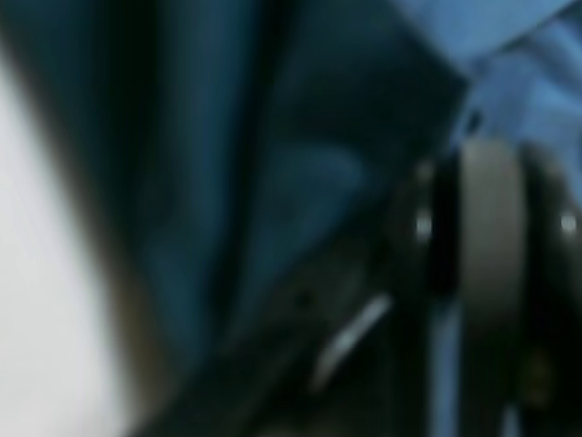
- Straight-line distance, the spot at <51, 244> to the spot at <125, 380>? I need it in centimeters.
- It comes to 3.2 centimeters.
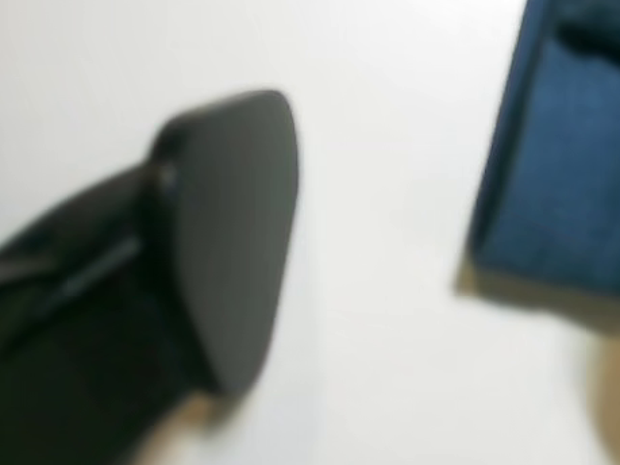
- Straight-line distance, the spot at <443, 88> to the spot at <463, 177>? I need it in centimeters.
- It comes to 1.5 centimeters.
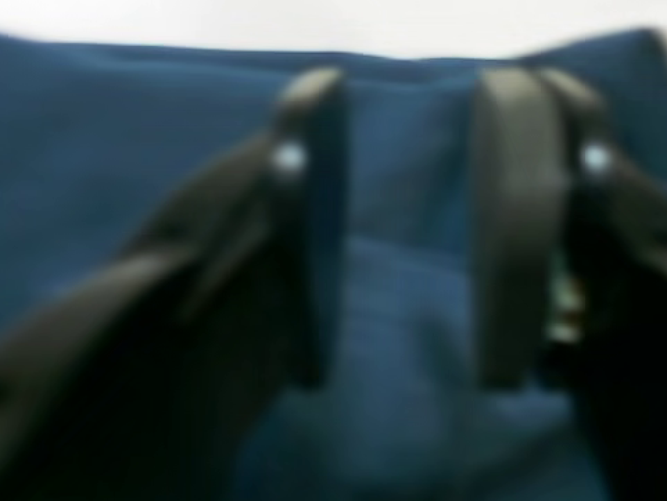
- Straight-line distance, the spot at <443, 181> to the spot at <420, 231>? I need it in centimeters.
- It comes to 1.5 centimeters.
